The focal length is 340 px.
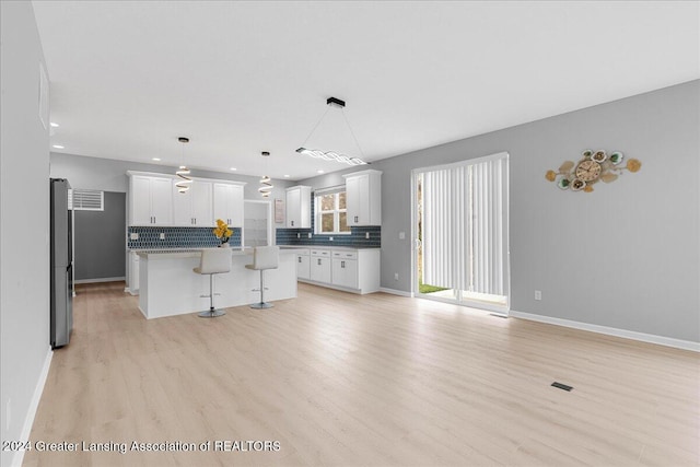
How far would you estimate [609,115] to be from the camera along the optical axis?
3.94 meters

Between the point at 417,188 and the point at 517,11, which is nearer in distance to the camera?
the point at 517,11

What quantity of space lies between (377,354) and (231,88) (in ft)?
10.2

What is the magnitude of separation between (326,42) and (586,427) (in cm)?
323

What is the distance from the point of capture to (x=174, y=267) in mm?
4820

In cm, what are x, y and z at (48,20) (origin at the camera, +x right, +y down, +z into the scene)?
(-217, -153, 243)

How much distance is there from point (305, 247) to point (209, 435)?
20.4 feet

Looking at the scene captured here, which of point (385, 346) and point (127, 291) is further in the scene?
point (127, 291)

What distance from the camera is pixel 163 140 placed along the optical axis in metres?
5.51

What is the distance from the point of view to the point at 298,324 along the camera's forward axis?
442 cm

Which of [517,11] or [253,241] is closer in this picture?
[517,11]

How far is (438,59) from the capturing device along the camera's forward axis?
300cm

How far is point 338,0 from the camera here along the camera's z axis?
2.24m

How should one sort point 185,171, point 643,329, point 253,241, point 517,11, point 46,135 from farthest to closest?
point 253,241
point 185,171
point 643,329
point 46,135
point 517,11

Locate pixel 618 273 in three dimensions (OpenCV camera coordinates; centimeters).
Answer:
(308, 46, 388)

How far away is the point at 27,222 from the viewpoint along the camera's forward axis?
218 centimetres

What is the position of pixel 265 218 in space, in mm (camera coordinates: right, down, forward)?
(-2255, -407, 9000)

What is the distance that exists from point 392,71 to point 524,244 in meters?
3.01

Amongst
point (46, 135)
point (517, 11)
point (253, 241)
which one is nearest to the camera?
point (517, 11)

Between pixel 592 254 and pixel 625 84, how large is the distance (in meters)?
1.88

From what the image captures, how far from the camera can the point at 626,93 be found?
371 cm

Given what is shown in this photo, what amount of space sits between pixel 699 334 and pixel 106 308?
7.49 m

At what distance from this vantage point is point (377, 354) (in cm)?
331
